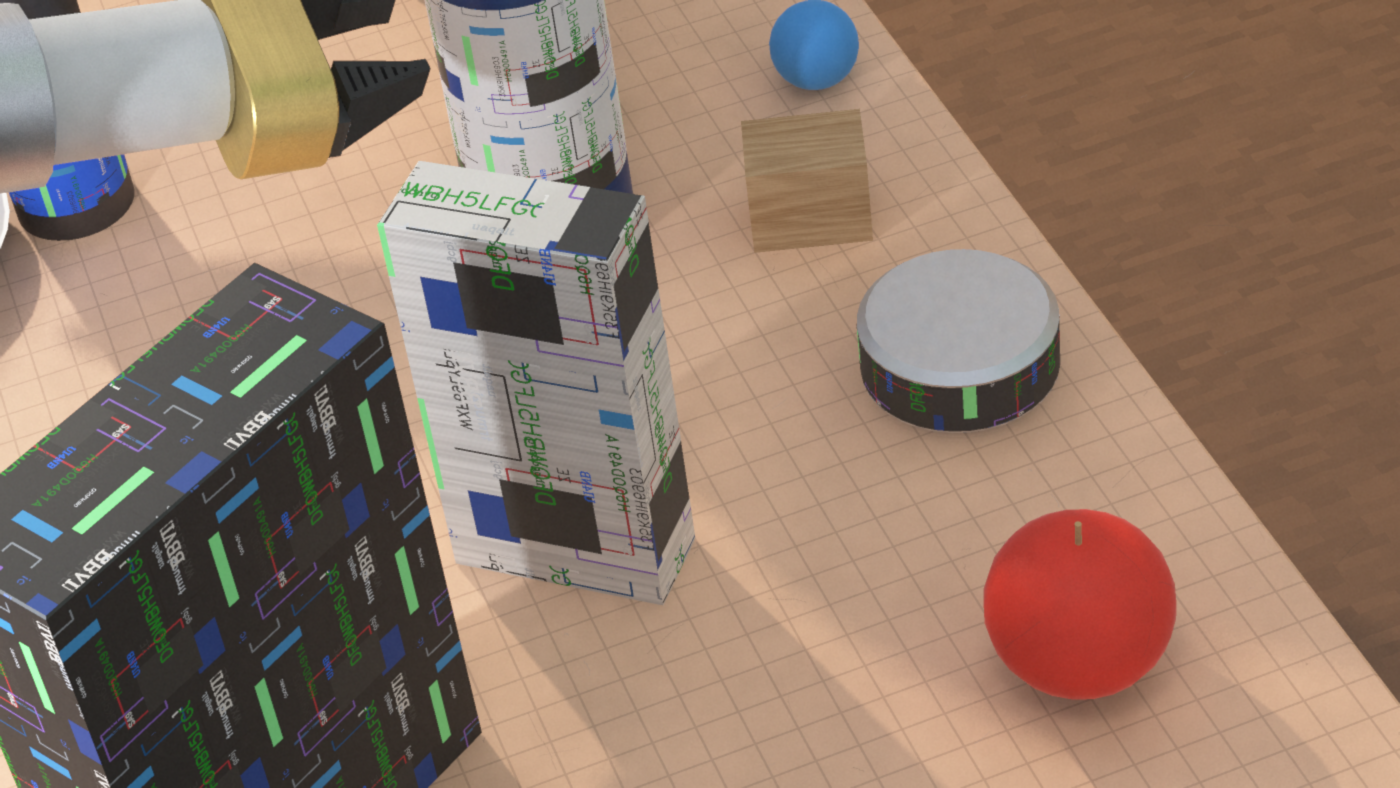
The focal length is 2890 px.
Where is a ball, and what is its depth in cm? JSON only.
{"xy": [814, 44], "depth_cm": 135.5}
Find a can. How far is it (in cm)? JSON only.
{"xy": [959, 341], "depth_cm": 119.7}
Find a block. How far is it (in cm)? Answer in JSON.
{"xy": [807, 180], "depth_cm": 127.7}
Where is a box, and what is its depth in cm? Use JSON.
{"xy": [542, 377], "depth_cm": 108.3}
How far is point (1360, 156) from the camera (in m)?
2.330
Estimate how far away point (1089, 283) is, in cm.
225.3
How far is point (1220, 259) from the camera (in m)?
2.257
